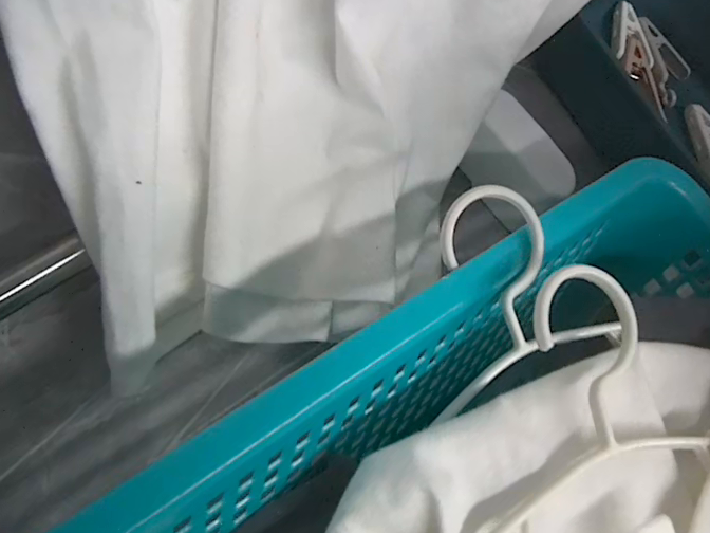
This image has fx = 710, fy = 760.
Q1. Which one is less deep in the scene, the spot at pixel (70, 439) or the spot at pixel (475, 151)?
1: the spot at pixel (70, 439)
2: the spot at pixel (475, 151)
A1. 1

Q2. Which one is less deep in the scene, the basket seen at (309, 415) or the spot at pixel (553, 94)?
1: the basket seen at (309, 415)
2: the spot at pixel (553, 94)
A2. 1

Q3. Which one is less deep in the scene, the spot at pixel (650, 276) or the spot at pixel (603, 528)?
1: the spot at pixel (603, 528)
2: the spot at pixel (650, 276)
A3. 1

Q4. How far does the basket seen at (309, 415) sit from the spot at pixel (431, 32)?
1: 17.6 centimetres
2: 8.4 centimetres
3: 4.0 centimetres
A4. 1

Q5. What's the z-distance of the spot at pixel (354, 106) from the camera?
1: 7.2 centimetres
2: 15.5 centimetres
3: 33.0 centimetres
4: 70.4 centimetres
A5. 3

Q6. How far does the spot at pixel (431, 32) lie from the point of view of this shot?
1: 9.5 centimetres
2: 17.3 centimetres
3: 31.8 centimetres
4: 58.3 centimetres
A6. 3

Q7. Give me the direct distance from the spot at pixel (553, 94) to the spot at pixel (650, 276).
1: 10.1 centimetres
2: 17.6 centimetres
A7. 2

